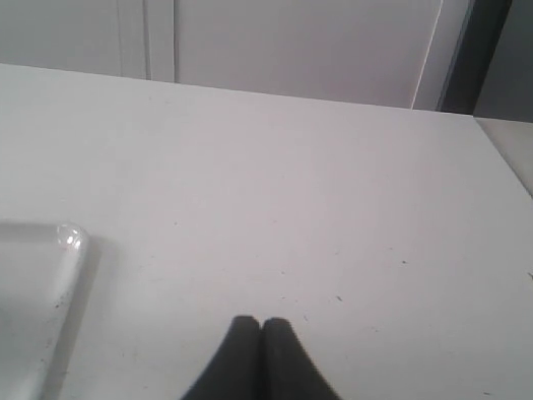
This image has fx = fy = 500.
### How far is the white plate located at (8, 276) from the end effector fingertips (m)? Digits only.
0.305

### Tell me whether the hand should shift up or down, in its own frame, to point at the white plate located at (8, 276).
down

